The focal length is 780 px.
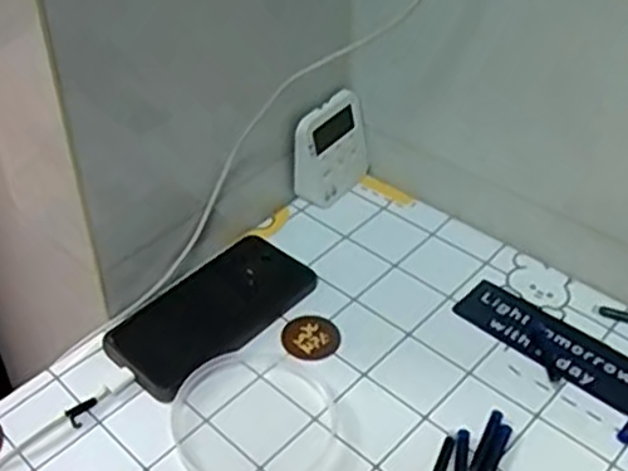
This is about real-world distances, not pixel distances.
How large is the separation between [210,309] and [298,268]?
80 mm

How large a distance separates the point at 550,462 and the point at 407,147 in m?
0.277

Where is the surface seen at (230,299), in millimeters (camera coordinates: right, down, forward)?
(-61, 46, 566)

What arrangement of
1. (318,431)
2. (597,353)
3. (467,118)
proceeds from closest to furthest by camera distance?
(318,431), (597,353), (467,118)

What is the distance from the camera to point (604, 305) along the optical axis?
58.4cm

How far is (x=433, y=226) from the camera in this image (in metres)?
0.653

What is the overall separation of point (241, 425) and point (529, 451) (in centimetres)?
17.3

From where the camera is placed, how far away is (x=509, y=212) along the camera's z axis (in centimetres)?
64.3

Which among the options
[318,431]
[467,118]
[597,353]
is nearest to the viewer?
[318,431]

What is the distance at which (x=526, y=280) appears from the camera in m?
0.606

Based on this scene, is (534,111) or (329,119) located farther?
(329,119)

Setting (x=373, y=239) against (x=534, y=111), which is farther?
(x=373, y=239)

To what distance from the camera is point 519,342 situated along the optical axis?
559 millimetres

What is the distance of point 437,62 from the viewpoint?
59.6 cm

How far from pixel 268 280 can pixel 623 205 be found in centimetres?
25.5

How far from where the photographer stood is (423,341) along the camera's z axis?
0.558m

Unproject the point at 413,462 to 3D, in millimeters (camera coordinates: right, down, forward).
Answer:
(58, 134, 480)

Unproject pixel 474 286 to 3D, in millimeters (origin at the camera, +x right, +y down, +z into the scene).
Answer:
(117, 38, 599)

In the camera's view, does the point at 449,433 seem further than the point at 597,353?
No

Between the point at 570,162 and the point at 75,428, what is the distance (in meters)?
0.389

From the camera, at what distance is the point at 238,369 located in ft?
1.719

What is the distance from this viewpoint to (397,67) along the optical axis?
615 mm

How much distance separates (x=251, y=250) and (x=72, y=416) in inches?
7.37
